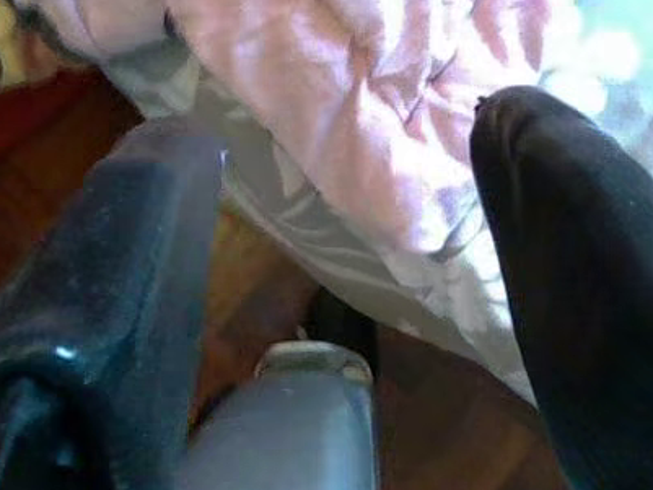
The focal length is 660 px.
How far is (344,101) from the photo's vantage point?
0.219m

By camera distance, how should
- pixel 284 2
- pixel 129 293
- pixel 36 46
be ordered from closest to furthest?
pixel 129 293
pixel 284 2
pixel 36 46

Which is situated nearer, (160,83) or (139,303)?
(139,303)

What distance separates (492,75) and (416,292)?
11.5 cm

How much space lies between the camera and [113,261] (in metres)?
0.061

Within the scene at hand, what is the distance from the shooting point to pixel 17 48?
0.268m

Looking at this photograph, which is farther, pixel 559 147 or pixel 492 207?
pixel 492 207

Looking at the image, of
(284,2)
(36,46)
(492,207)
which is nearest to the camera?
(492,207)

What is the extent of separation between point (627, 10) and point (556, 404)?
8.45 inches

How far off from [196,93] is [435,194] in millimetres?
110

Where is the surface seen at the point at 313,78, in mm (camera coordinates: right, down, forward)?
(-5, -56, 217)

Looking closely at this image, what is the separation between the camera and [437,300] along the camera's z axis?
303 millimetres

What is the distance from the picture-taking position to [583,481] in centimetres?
7.3

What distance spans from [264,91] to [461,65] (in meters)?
0.070

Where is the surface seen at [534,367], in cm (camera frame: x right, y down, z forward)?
(2.6, 1.5, 8.2)

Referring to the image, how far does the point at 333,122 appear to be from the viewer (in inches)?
8.80

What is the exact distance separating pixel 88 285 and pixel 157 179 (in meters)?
0.015

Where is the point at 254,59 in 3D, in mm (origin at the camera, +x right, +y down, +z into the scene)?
(-25, -63, 218)

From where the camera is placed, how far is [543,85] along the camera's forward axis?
24.4 cm

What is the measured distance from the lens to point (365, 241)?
0.308 metres

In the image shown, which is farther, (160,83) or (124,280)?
(160,83)

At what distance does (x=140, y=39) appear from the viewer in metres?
0.248
